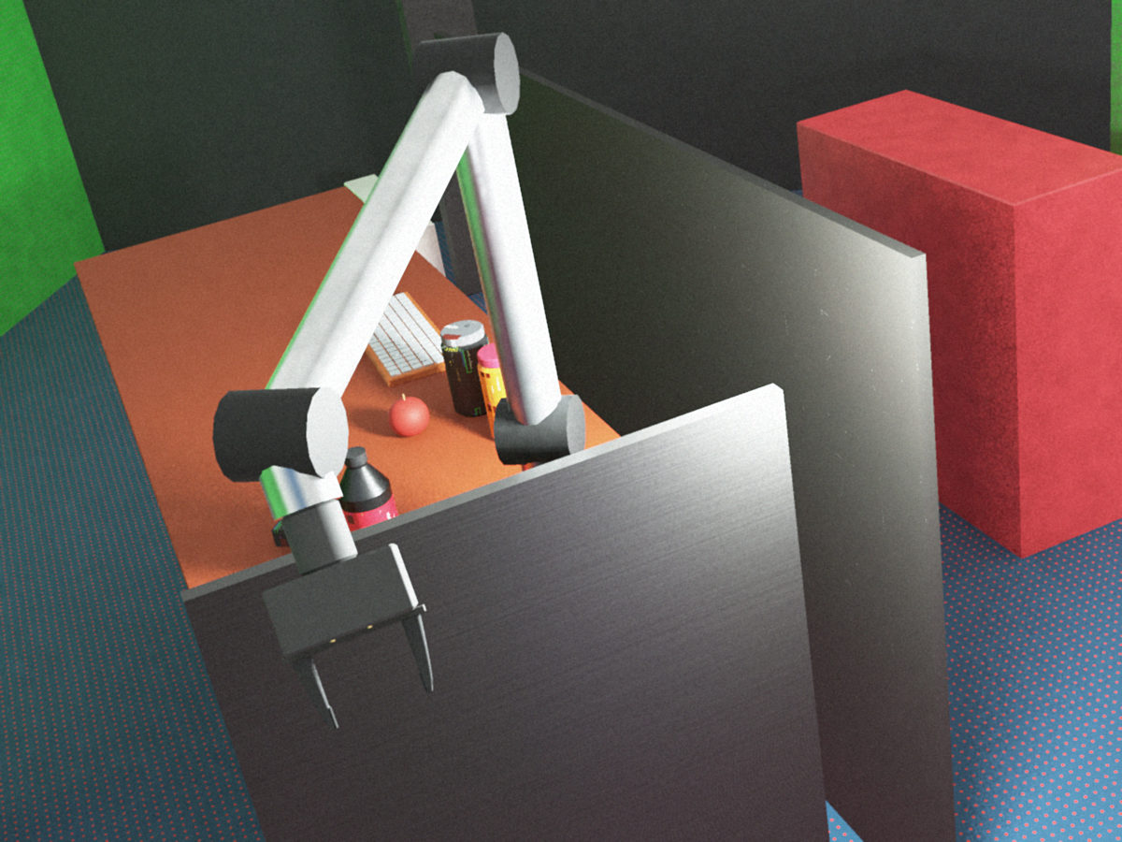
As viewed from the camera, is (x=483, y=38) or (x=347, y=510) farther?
(x=347, y=510)

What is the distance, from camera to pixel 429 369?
2385 mm

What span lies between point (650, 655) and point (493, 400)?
0.584m

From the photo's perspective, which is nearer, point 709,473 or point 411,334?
point 709,473

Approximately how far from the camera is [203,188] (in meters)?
5.886

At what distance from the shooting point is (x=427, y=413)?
2197 millimetres

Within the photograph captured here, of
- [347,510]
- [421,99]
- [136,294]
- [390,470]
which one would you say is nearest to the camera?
[421,99]

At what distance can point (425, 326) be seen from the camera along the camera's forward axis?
2535 mm

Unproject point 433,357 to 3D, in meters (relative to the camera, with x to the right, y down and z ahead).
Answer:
(-0.211, -0.105, 2.411)

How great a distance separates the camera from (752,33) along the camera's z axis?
515.0 centimetres

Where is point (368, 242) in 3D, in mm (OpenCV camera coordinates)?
(-182, -168, 1377)

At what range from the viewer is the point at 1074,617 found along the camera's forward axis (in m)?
2.940

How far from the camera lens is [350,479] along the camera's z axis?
1817mm

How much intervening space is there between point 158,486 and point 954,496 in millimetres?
1877

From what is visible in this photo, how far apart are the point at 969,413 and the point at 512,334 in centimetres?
176.5

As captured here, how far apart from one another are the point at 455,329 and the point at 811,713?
31.50 inches

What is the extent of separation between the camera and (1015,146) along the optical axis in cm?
304.8
